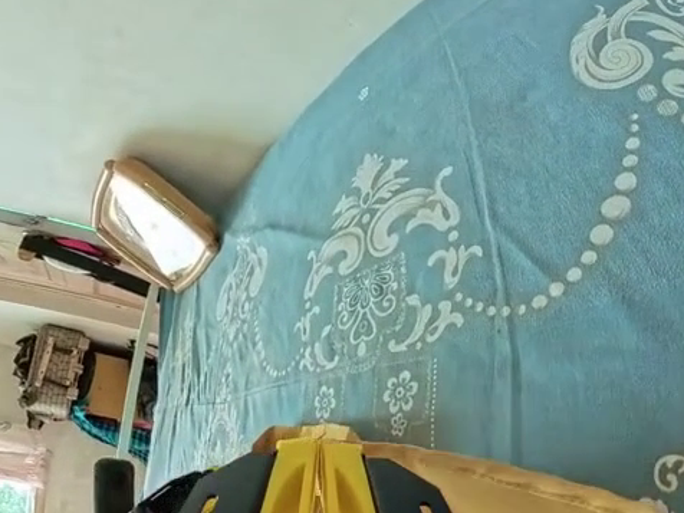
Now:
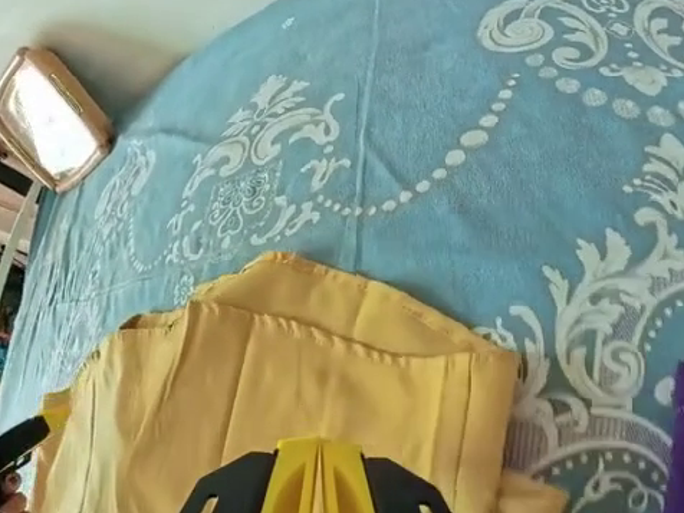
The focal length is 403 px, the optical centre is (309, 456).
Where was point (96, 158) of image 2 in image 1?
[207, 257]
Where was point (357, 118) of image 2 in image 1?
[475, 195]
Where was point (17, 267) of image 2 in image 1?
[151, 360]
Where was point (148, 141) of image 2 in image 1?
[256, 237]
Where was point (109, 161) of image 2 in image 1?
[221, 260]
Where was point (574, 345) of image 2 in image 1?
out of view
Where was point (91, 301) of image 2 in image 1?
[228, 404]
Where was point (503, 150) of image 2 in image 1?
[653, 219]
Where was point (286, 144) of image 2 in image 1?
[404, 233]
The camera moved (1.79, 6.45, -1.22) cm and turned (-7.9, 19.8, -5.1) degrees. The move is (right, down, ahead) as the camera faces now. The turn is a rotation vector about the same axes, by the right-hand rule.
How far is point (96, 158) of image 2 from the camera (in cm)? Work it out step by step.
In image 1: (207, 257)
Lens distortion: too large to triangulate
Estimated depth ~ 77.1 cm
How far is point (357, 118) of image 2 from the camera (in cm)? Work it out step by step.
In image 1: (475, 195)
Lens distortion: too large to triangulate
Estimated depth ~ 30.2 cm
